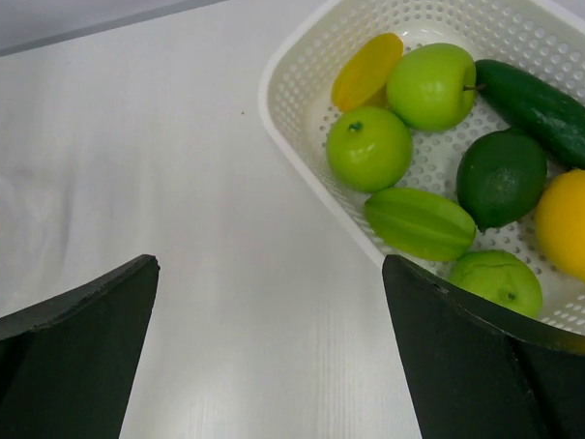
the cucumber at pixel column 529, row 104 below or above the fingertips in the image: above
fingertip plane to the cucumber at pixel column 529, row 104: 19.8 centimeters
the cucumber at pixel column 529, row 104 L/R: right
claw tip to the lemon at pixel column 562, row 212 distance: 26.2 centimeters
